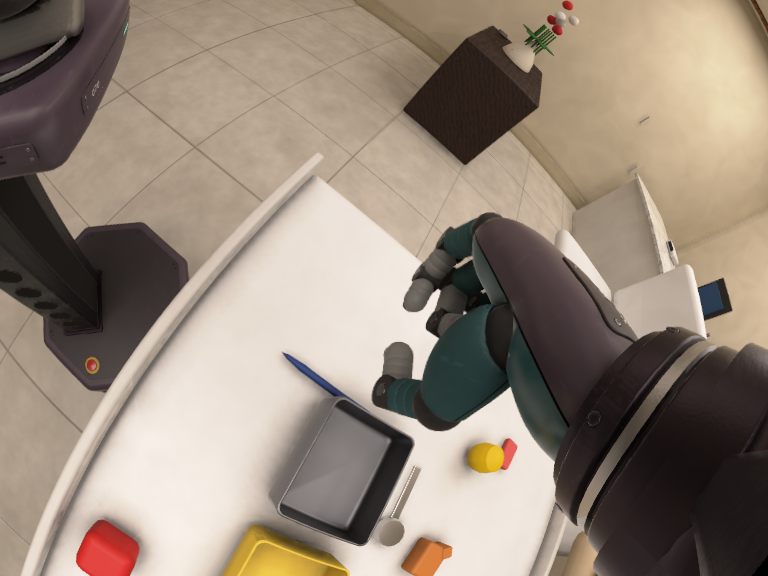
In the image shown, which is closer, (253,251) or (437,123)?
(253,251)

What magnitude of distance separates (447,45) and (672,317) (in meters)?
3.013

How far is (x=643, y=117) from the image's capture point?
215.7 centimetres

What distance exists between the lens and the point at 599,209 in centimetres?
274.2

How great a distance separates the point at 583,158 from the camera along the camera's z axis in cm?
283.7

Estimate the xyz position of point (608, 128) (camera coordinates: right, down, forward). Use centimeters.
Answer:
(222.6, -158.2, 245.2)

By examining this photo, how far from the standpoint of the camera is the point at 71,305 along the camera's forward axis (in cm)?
49.0

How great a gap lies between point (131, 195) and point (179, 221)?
263 mm

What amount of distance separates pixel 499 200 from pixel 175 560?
2594mm

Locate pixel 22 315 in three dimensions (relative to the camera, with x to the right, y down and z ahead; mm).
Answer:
(-1337, 102, 675)

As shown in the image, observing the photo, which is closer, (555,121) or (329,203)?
(329,203)

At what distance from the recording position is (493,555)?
39.9 cm

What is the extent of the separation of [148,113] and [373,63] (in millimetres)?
1734

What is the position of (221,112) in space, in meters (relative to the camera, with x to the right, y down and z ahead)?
(-0.831, -0.898, 1.370)

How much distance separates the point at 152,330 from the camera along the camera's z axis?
259mm

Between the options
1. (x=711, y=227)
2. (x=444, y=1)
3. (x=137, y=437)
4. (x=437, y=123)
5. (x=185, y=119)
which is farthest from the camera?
(x=711, y=227)

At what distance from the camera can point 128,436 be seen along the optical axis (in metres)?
0.237

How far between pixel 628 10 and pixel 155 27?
11.915 feet

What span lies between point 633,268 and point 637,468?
2689mm

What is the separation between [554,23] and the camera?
150.3 cm

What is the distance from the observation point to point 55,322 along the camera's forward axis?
0.528 meters

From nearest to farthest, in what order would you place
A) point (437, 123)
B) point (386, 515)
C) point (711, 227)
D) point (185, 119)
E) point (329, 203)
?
point (386, 515) → point (329, 203) → point (185, 119) → point (437, 123) → point (711, 227)

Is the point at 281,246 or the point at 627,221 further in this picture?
the point at 627,221
